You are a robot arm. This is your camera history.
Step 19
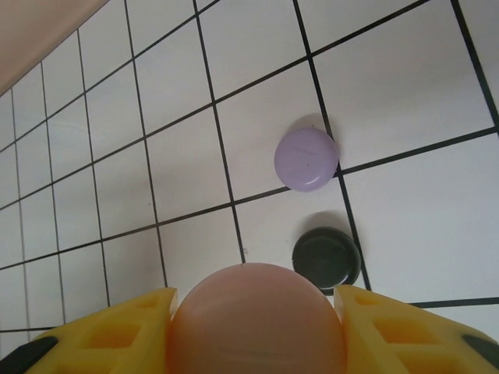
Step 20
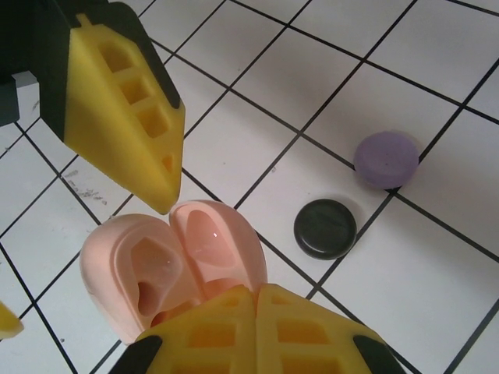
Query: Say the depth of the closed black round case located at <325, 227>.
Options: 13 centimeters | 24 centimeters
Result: 24 centimeters
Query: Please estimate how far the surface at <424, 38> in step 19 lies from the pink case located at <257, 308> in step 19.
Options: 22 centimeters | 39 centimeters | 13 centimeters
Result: 22 centimeters
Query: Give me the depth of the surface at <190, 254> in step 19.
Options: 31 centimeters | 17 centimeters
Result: 31 centimeters
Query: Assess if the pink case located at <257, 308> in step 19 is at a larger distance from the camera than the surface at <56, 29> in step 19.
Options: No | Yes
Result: No
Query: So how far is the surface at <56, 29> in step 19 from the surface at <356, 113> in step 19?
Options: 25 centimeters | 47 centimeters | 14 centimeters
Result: 47 centimeters
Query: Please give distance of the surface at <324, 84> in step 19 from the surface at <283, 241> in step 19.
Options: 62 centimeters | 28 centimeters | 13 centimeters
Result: 13 centimeters
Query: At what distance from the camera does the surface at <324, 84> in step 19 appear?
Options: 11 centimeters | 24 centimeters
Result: 24 centimeters
